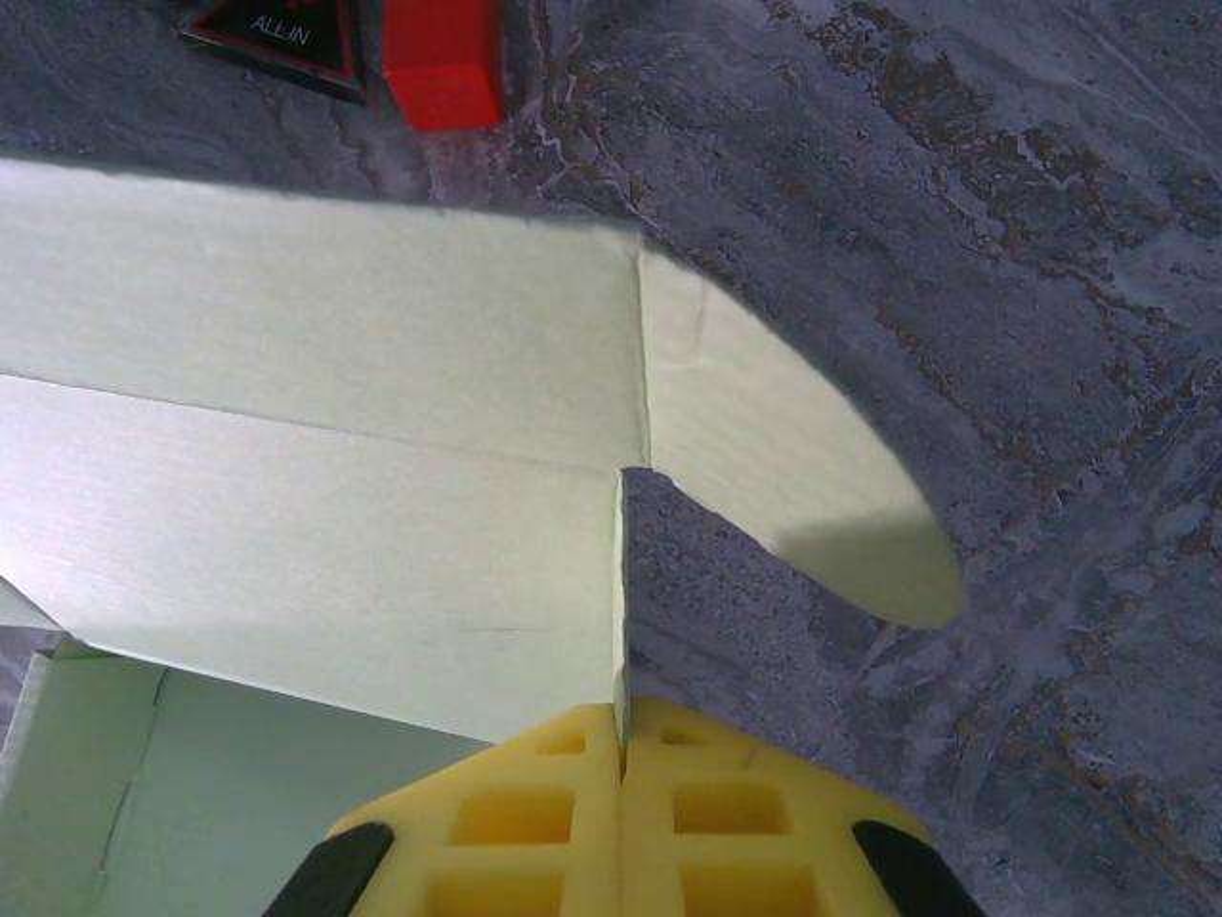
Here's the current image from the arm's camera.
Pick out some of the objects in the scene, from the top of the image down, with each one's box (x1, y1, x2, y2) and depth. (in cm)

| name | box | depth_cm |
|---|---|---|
| red block | [384, 0, 504, 130] | 21.2 |
| black triangular box | [179, 0, 365, 103] | 23.9 |

